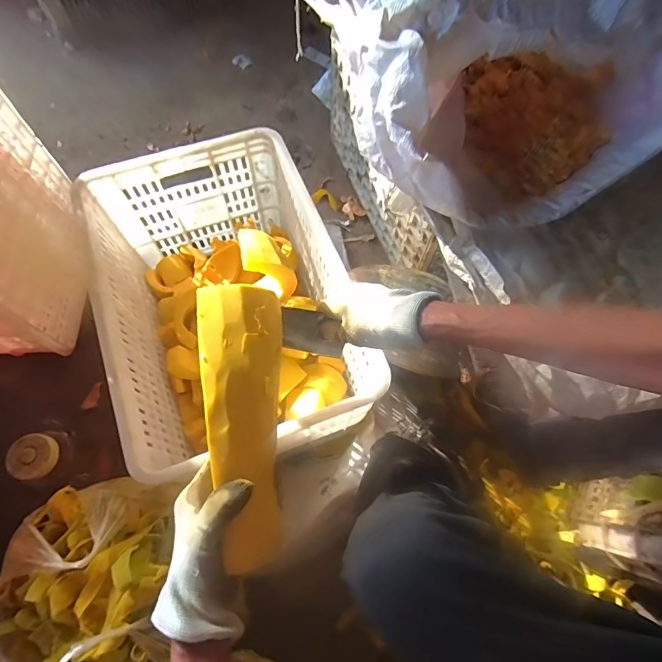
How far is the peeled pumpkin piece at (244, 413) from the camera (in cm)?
35.5
